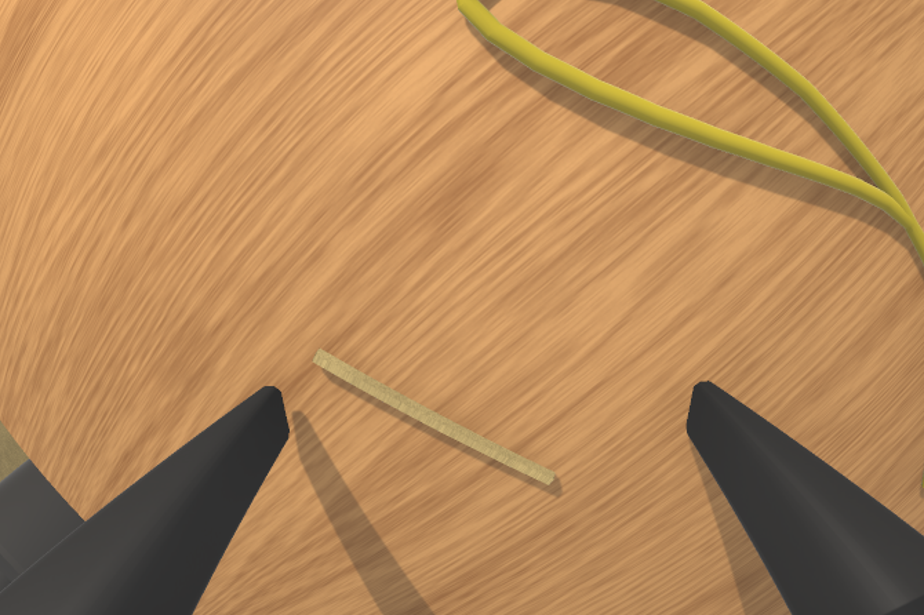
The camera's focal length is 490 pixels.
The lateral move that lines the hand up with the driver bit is 13 millimetres to the left.
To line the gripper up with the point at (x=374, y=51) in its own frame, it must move 82 millimetres up.
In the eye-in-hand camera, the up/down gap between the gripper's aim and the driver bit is 1 millimetre down.
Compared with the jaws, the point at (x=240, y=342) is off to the left.
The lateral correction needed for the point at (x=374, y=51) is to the left.
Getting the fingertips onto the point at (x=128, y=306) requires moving 99 millimetres to the left, 26 millimetres up and 6 millimetres forward.
